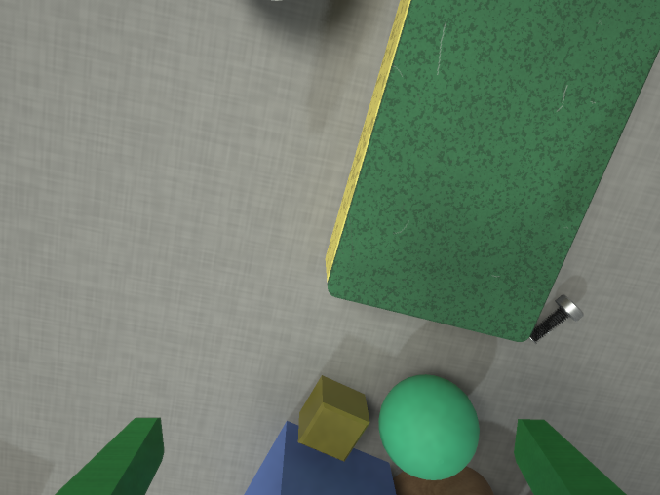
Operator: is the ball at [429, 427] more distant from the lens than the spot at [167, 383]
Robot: no
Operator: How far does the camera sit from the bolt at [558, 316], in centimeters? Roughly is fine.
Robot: 19
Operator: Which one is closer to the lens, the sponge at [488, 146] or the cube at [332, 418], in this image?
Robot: sponge
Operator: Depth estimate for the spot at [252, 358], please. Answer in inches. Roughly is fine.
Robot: 8
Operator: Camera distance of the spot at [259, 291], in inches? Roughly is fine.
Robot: 7
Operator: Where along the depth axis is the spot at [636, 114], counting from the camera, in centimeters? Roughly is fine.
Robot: 17
